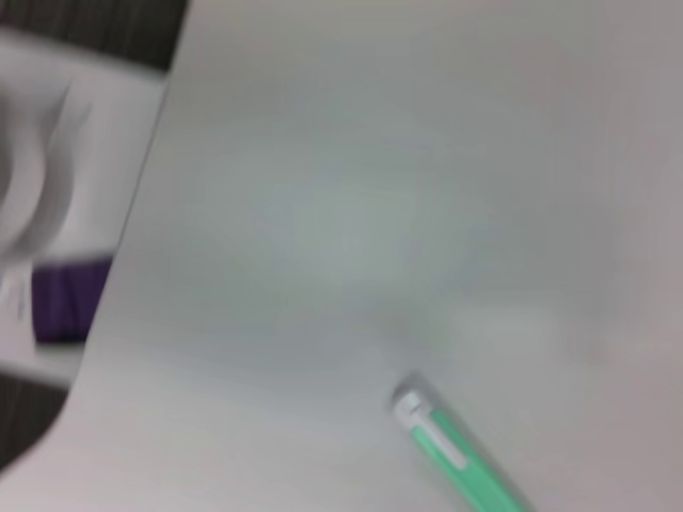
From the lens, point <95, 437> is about 0.268 meters away.
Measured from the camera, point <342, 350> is 0.282 meters away.
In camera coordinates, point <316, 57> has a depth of 0.301 meters.
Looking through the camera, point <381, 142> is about 0.297 meters away.
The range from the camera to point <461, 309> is 0.288 meters.
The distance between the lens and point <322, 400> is 0.278 meters.
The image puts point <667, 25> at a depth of 0.319 meters.
